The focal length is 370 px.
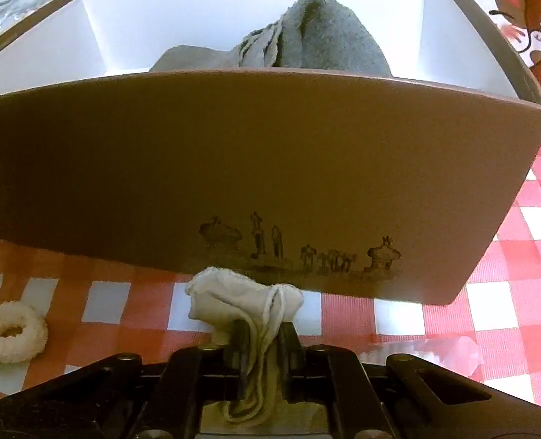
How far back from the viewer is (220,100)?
0.11 meters

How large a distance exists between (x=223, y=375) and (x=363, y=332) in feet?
0.33

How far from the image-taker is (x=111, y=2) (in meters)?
0.31

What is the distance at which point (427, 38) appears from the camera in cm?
26.1

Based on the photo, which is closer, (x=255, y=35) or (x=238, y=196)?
(x=238, y=196)

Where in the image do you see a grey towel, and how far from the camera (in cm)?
[314,41], 21.9 cm

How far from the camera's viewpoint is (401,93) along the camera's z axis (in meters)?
0.09

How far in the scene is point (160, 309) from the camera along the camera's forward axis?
18.8 centimetres

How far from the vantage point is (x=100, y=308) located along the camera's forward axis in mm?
191

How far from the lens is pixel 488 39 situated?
130 millimetres

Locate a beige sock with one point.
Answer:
(243, 296)

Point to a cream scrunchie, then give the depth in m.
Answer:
[11, 332], 0.178 m

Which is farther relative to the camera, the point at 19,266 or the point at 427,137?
the point at 19,266

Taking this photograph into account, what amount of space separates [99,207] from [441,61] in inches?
8.87

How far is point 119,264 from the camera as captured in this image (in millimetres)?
208

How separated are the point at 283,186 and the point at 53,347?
0.516 ft

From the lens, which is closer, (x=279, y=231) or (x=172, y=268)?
(x=279, y=231)

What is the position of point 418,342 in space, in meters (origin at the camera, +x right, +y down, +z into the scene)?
(0.071, 0.058, 0.163)

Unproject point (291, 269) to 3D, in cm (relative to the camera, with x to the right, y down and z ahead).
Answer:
(1.0, 2.3, 17.3)

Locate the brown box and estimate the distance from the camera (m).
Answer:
[213,175], 0.133 m

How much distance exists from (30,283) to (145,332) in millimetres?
96
